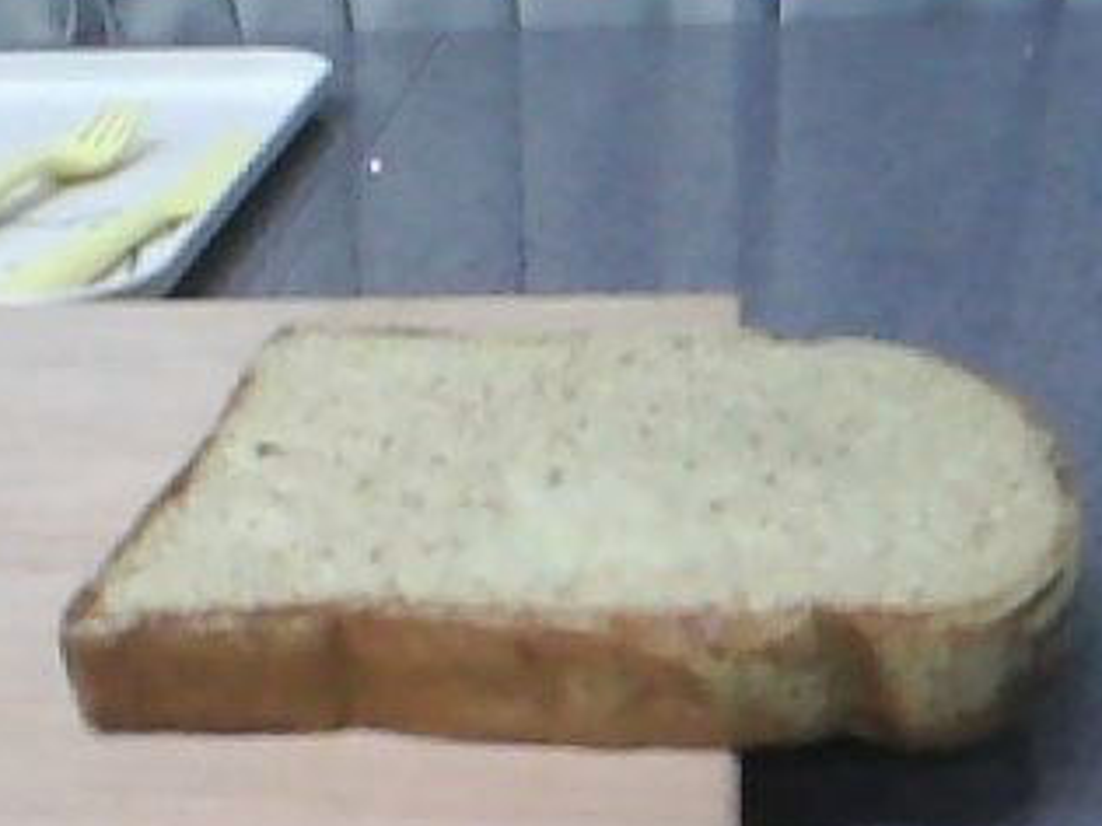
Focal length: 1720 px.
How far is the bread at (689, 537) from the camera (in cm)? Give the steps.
Actual size ≈ 14.0 cm
Edges: (128, 532), (1080, 542)
Size in pixels = √((1080 − 128)² + (542 − 532)²) = 952 px
Depth = focal length × actual size ÷ size in pixels = 1720 × 14.0 ÷ 952 = 25.3 cm
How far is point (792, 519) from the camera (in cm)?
25.7
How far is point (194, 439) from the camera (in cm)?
33.7
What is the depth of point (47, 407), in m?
0.353
